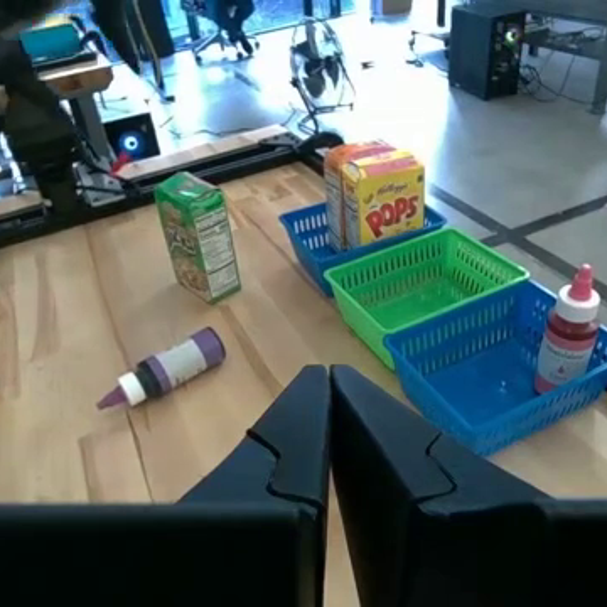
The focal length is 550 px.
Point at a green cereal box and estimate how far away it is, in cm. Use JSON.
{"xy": [193, 211], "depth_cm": 52.9}
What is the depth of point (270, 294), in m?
0.598
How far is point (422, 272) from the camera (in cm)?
56.7
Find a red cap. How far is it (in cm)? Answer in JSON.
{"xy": [582, 280], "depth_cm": 37.6}
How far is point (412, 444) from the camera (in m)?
0.072
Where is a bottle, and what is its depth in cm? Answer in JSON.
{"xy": [570, 334], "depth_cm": 39.1}
